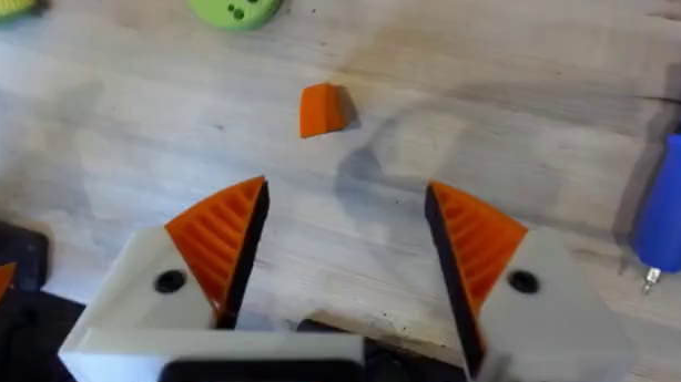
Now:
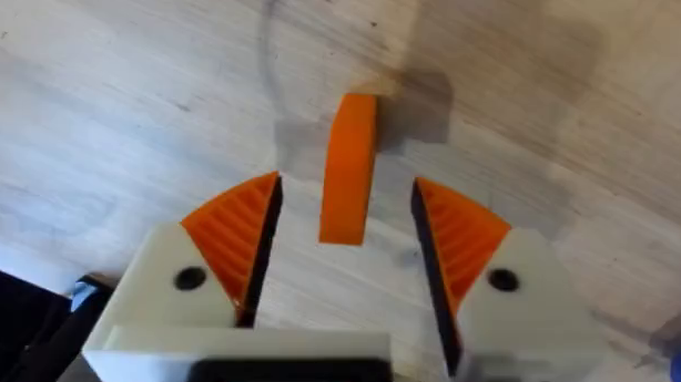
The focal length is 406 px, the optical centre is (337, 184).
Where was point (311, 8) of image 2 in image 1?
[293, 44]
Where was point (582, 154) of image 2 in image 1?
[492, 94]
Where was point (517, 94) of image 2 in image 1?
[432, 64]
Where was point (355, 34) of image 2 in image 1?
[322, 53]
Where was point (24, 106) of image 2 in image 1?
[119, 153]
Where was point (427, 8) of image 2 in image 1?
[361, 26]
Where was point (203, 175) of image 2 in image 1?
[238, 176]
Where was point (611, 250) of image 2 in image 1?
[547, 164]
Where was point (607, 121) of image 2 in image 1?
[497, 67]
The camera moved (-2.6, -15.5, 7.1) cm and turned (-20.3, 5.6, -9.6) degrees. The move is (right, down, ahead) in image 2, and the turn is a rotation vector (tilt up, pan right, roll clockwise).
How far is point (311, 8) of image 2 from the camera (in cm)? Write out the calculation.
In image 1: (293, 44)
Lens distortion: small
With the camera's turn undone = (293, 44) rotated by (20.3, -5.6, 9.6) degrees = (281, -163)
Disparity in y = -163 - 8 = -171 px
Pixels from centre = -163 - 184 = -347 px
Depth = (focal length * move down - pixels from centre * move ahead) / disparity = (406 * (-15.5) - (-347) * 7.1) / (-171) = (-6293 - (-2463.7)) / (-171) = -3829.3 / (-171) = 22.4 cm
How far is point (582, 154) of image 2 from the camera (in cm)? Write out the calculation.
In image 1: (492, 94)
Lens distortion: small
With the camera's turn undone = (492, 94) rotated by (20.3, -5.6, 9.6) degrees = (493, -41)
Disparity in y = -41 - 154 = -195 px
Pixels from centre = -41 - 184 = -225 px
Depth = (focal length * move down - pixels from centre * move ahead) / disparity = (406 * (-15.5) - (-225) * 7.1) / (-195) = (-6293 - (-1597.5)) / (-195) = -4695.5 / (-195) = 24.1 cm
